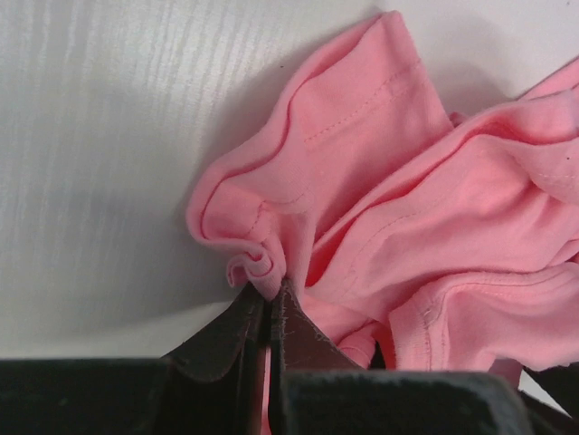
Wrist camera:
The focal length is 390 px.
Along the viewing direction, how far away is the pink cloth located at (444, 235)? Approximately 15.8 cm.
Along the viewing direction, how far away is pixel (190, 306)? Approximately 13.9 cm.
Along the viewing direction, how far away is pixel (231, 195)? Approximately 12.2 cm.
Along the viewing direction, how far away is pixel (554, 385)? Approximately 27.1 cm.
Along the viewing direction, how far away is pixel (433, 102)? Approximately 13.2 cm.
